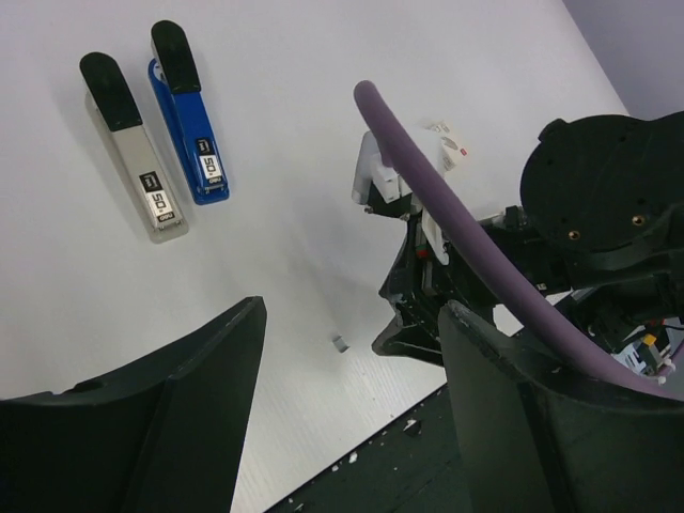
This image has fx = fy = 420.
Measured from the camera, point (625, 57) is 697 mm away.
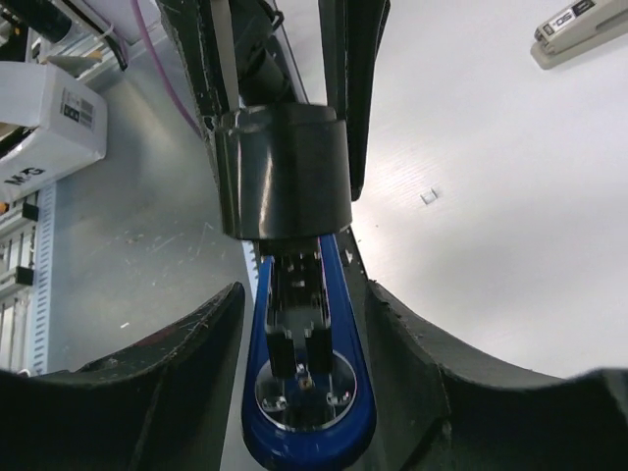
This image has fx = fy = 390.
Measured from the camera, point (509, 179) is 363 mm away.
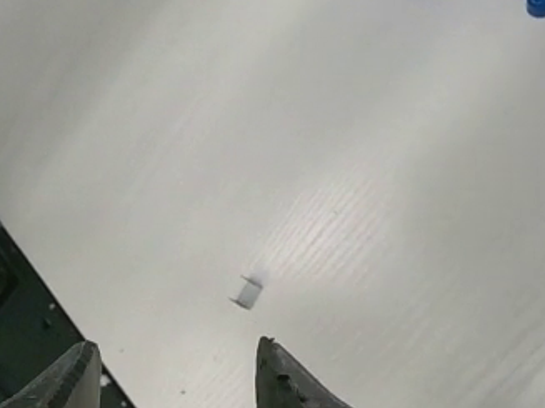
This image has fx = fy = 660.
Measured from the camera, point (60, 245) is 390 mm away.
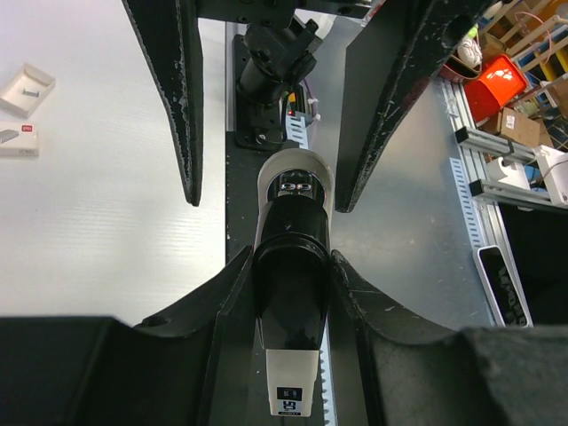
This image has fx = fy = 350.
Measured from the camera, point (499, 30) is 3014 mm away.
